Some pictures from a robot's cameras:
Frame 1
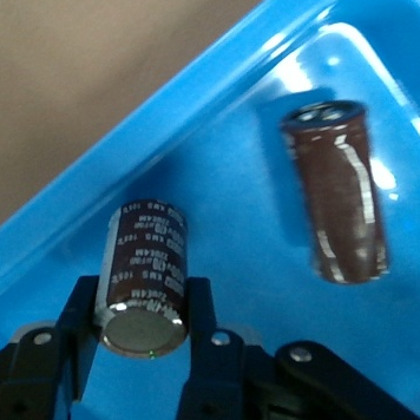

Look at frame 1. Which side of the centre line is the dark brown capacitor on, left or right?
left
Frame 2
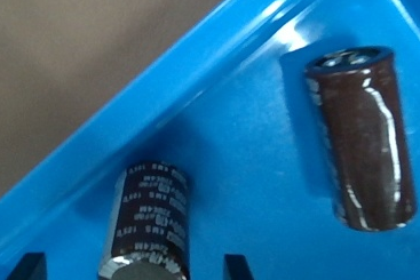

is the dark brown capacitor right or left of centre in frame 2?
right
